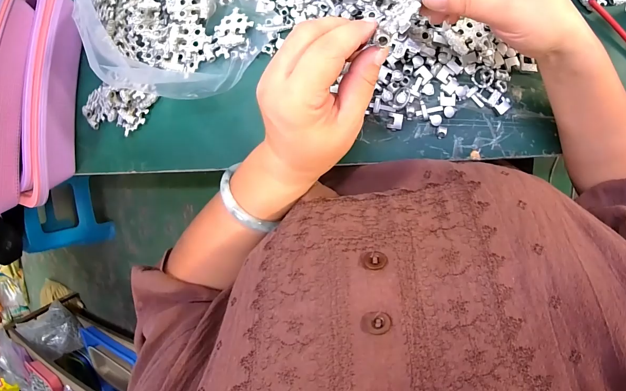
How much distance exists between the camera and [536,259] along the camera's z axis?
0.473ft

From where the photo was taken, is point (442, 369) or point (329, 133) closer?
point (442, 369)

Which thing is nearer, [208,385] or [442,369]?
[442,369]

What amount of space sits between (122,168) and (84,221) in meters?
1.081

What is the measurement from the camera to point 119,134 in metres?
0.347

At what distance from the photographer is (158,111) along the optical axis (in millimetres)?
330

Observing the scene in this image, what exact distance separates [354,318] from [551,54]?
7.91 inches

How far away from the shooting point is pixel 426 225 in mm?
182

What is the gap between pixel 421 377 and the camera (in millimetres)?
133

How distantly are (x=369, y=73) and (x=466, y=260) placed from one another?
0.123m

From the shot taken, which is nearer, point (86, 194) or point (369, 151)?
point (369, 151)

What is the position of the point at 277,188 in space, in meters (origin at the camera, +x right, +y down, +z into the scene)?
(-0.025, -0.005, 0.227)

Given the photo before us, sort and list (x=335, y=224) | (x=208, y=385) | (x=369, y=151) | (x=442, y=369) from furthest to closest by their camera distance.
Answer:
(x=369, y=151) > (x=335, y=224) > (x=208, y=385) > (x=442, y=369)

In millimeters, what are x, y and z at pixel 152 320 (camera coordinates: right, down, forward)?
(-128, 101, 221)

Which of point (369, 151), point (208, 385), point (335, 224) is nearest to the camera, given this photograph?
point (208, 385)

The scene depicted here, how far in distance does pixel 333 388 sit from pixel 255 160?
16.2 centimetres

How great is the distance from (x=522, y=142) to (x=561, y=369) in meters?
0.214

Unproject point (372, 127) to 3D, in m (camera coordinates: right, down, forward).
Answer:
(0.053, -0.060, 0.281)

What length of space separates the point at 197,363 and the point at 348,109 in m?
0.190

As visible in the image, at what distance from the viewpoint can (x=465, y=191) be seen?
0.627ft

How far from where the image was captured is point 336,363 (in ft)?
0.484

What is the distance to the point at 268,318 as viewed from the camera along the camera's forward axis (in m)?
0.171

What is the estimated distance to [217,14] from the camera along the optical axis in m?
0.290
